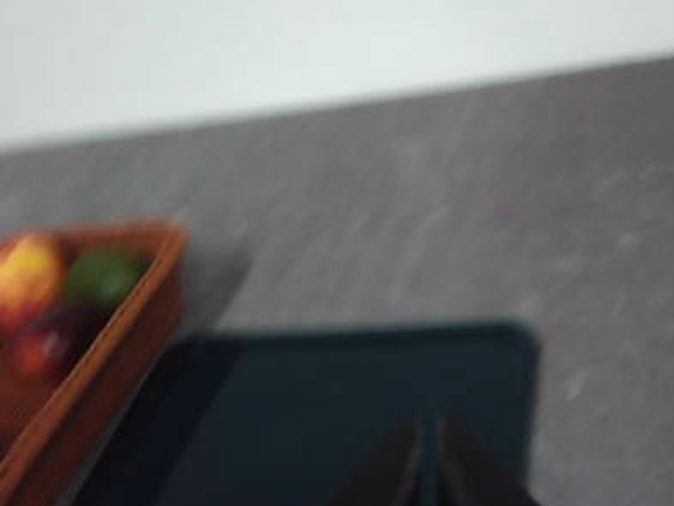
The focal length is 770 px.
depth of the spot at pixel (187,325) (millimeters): 601
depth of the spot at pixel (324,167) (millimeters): 730
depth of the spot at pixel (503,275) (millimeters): 527
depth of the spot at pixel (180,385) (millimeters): 545
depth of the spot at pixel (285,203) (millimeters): 699
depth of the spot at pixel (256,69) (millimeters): 842
